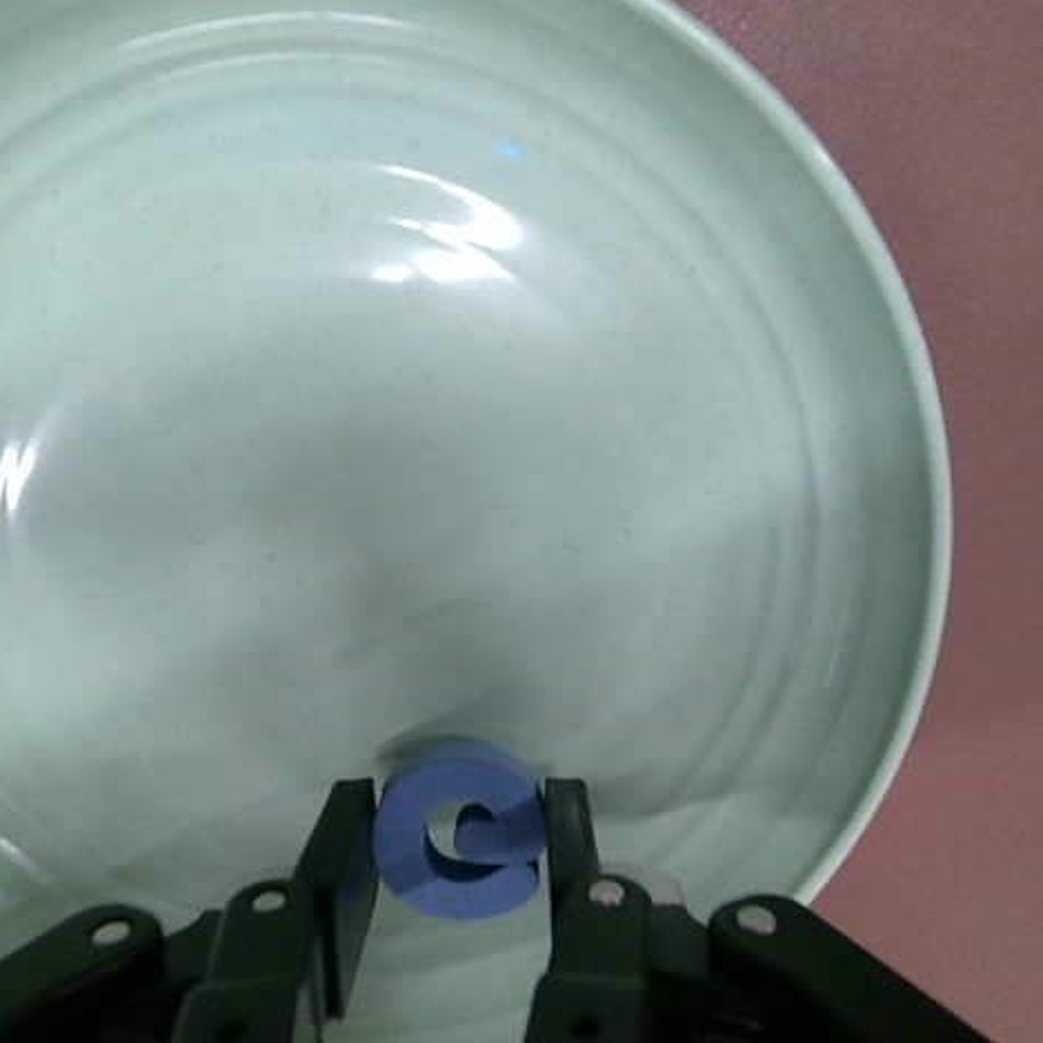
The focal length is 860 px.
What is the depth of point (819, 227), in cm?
12.5
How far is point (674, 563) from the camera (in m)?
0.156
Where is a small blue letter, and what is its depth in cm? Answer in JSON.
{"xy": [461, 835], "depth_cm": 15.2}
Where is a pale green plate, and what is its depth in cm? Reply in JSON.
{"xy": [356, 374], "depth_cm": 14.5}
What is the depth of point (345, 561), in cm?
15.4
